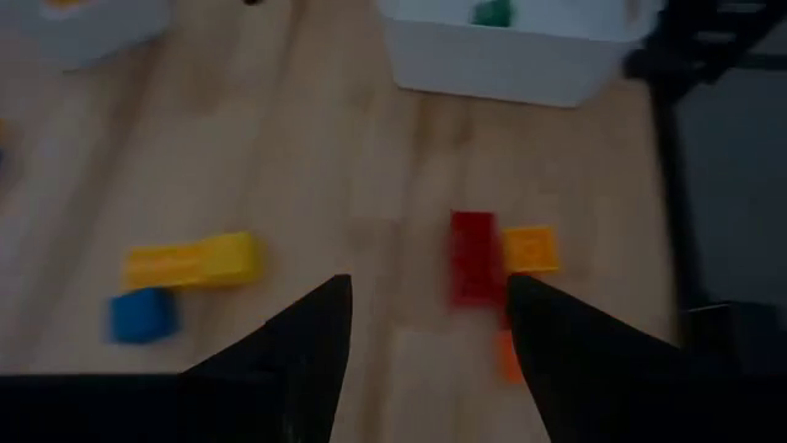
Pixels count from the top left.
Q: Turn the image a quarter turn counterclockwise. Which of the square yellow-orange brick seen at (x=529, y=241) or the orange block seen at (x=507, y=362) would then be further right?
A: the orange block
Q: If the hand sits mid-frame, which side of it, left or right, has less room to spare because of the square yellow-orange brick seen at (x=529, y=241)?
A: right
